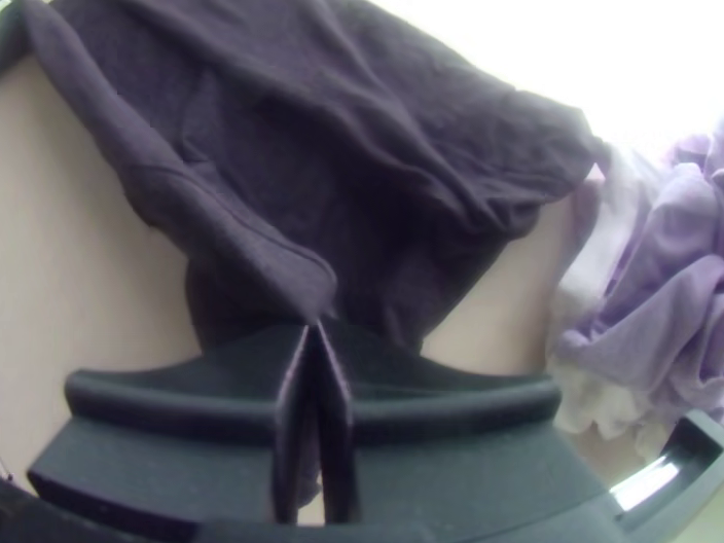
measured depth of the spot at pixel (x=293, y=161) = 21.1 cm
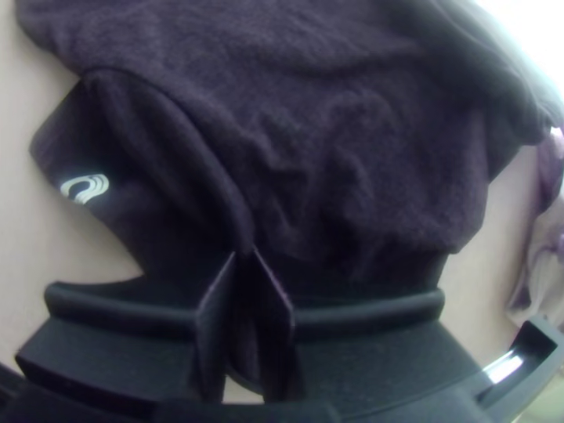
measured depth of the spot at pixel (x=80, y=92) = 10.1 cm
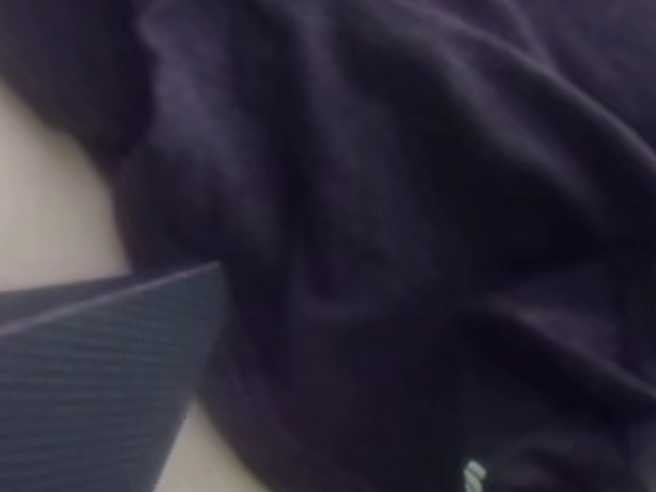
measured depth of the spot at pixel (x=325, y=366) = 18.6 cm
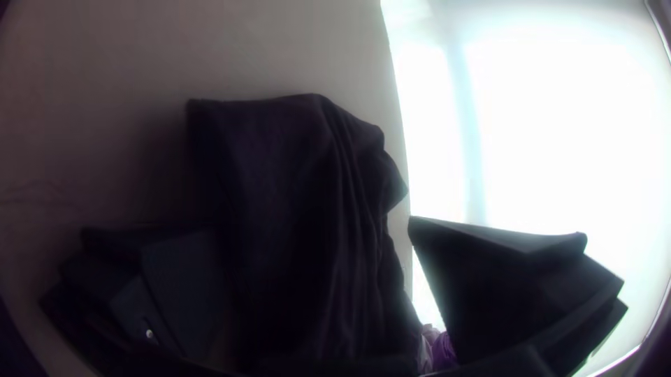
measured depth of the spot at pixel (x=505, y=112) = 47.2 cm
